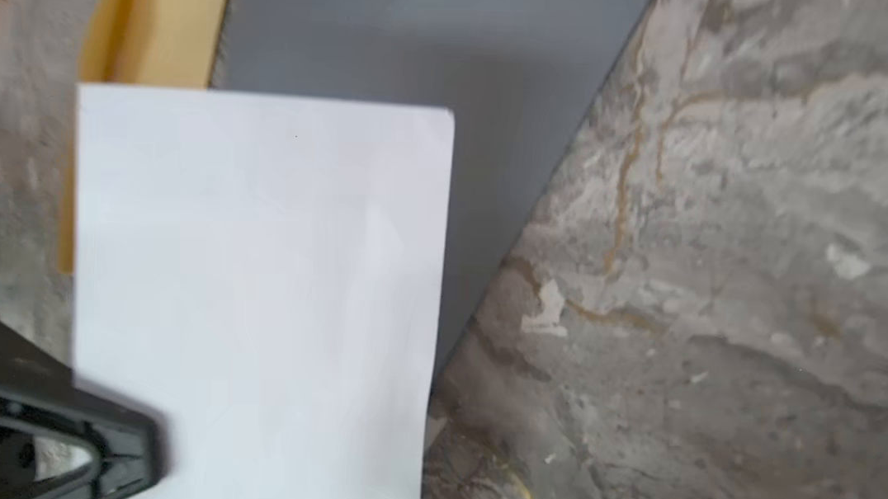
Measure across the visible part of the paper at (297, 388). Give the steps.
Physical size ≈ 7.5 cm
Edge pixels: (75, 370), (426, 399)
Size in pixels = √((426 - 75)² + (399 - 370)²) = 352 px
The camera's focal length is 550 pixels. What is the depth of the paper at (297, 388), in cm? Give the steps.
Distance from the camera = focal length · physical size / size in pixels = 550 · 7.5 / 352 = 11.7 cm
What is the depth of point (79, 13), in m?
0.389
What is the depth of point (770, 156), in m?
0.117
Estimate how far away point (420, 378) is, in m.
0.117
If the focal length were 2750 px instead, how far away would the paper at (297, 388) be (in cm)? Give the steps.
Distance from the camera = focal length · physical size / size in pixels = 2750 · 7.5 / 352 = 58.6 cm
